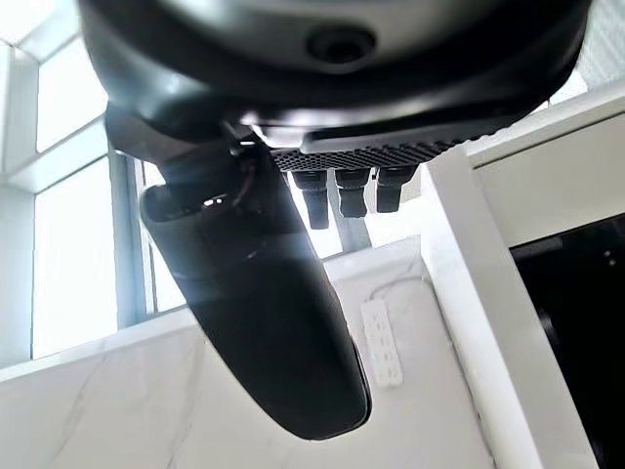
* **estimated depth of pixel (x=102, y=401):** 1.05 meters.
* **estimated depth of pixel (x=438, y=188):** 0.28 meters.
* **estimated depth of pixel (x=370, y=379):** 0.77 meters.
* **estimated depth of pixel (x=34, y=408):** 1.17 meters.
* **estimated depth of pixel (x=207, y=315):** 0.07 meters.
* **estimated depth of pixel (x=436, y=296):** 0.75 meters.
